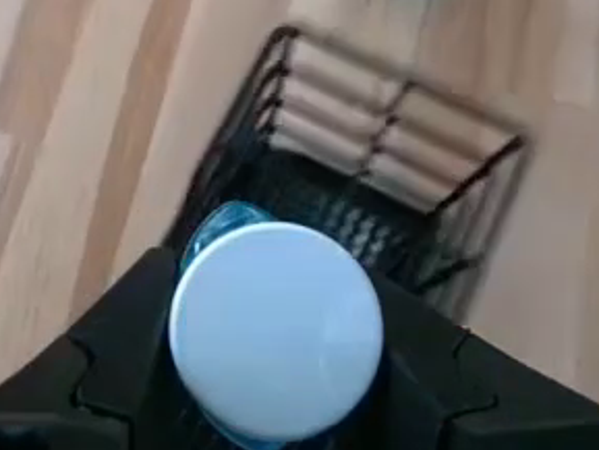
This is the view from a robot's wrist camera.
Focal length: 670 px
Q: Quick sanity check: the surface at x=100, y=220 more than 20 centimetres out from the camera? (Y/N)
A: Y
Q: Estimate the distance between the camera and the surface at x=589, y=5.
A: 30.8 centimetres
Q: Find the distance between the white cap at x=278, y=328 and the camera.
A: 7.4 centimetres
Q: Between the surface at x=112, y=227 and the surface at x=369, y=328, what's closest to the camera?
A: the surface at x=369, y=328
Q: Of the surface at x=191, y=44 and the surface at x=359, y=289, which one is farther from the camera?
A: the surface at x=191, y=44
